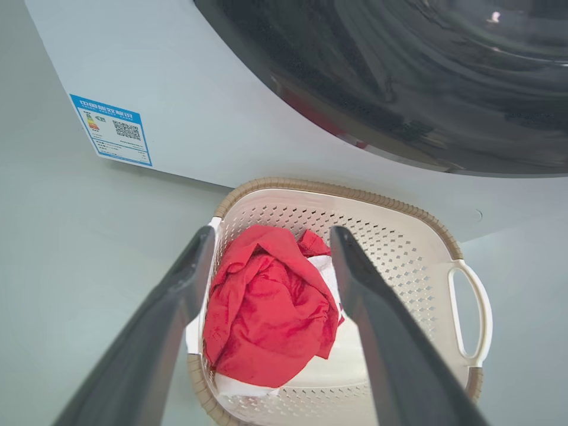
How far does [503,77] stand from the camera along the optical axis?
200 mm

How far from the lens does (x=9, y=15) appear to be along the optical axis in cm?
45.6

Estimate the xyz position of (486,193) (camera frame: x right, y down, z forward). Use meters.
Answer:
(0.243, -0.024, 0.354)

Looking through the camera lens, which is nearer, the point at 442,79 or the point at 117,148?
the point at 442,79

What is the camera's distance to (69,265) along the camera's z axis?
1.145 ft

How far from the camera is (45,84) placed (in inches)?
16.94

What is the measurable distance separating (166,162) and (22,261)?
0.22 metres

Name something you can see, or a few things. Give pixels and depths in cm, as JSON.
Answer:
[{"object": "red garment", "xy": [270, 307], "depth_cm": 29.0}]

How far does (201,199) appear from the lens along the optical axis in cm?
43.8

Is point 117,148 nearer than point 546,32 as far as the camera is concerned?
No

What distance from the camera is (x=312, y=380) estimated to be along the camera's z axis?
0.37 metres

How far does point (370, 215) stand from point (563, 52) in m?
0.23

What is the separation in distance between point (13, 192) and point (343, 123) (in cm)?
42.9

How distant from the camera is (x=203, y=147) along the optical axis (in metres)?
0.34

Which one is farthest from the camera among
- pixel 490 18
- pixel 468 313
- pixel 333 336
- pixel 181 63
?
pixel 468 313

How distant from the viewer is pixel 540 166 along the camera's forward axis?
244 mm

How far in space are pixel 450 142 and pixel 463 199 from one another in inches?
6.76

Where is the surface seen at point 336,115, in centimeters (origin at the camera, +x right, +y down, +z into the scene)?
(4.0, -7.4, 22.5)
